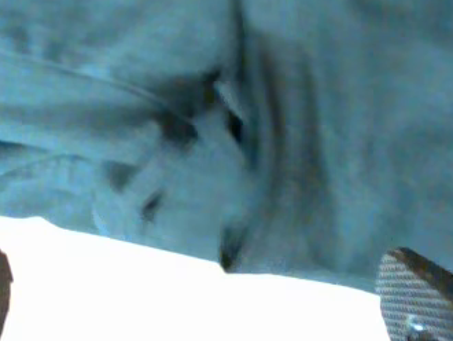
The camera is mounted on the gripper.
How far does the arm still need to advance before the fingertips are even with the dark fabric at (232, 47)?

The dark fabric at (232, 47): 3.5 inches.

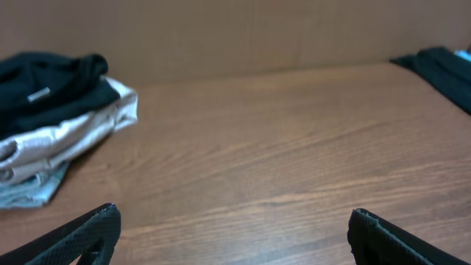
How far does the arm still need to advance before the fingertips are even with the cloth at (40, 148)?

The cloth at (40, 148): 6.8 inches.

